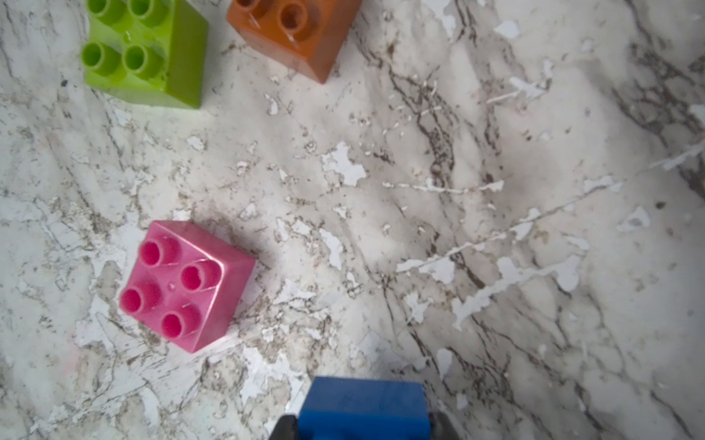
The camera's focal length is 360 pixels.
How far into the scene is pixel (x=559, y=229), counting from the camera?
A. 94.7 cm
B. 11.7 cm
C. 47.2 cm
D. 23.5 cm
B

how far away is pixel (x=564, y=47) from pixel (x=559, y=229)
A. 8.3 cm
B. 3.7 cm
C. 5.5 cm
C

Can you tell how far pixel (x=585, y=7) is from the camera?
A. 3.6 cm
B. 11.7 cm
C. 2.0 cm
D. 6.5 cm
B

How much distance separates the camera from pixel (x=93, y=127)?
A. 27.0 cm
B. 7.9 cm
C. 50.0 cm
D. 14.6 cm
D

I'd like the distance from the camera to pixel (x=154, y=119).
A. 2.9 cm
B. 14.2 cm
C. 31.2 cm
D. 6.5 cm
B

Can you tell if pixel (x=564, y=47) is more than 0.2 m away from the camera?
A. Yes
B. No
B

